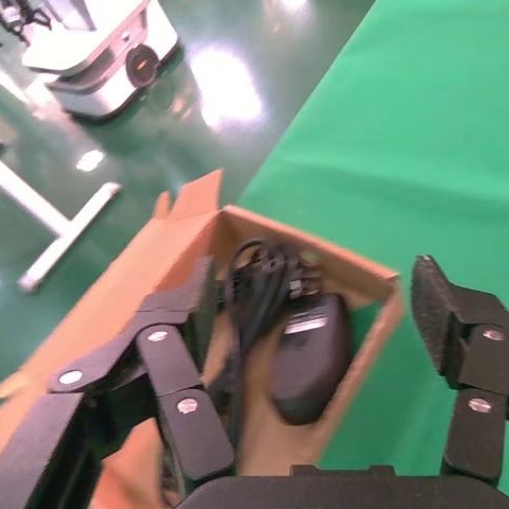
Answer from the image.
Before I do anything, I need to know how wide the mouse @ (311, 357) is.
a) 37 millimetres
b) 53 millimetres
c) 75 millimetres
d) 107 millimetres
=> b)
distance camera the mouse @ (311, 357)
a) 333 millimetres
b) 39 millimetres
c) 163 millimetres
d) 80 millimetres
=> a)
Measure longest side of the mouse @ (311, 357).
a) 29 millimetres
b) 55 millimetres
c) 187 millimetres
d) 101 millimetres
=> d)
